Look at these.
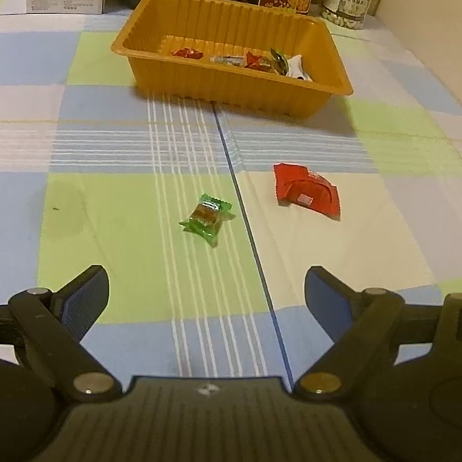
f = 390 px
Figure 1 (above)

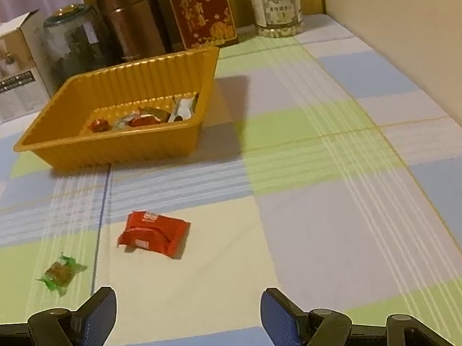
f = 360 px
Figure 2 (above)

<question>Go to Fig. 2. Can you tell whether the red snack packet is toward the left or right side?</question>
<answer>Left</answer>
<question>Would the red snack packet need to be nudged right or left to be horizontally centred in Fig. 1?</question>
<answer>Left</answer>
